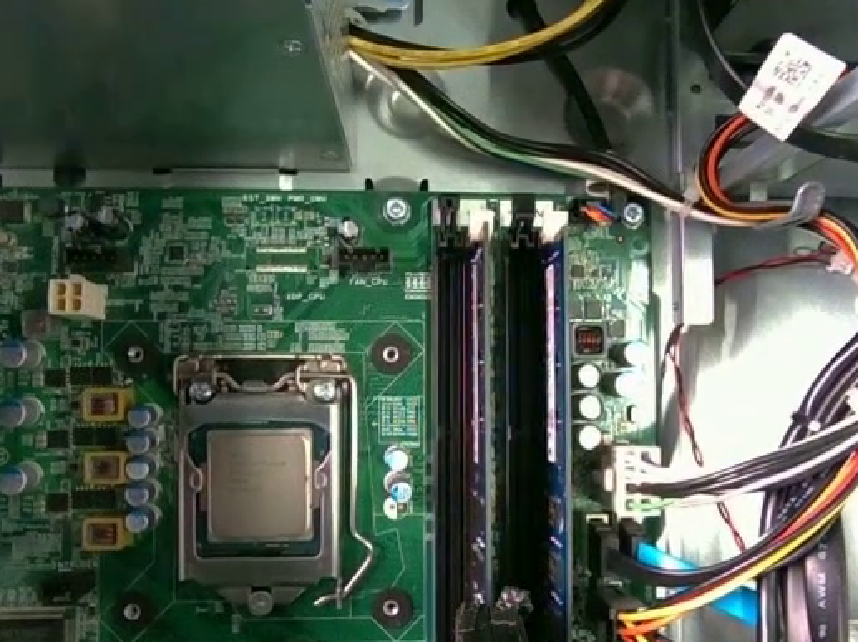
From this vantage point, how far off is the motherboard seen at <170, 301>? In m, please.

~0.194 meters

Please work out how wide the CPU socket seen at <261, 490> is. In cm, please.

~4.9 centimeters

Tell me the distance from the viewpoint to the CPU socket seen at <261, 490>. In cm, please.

~18.8 centimeters

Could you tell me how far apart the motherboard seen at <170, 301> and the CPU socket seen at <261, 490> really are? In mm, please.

~62 millimeters

